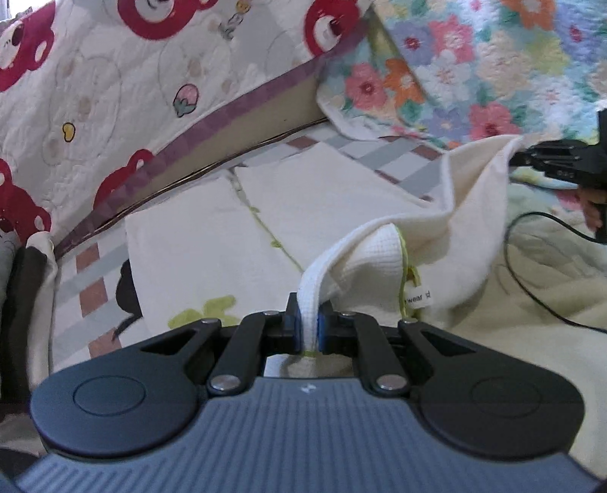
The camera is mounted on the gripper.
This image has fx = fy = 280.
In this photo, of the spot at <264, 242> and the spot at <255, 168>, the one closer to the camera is the spot at <264, 242>.
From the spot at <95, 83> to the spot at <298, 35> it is 51.3 centimetres.
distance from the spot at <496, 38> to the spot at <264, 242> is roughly 77.7 centimetres
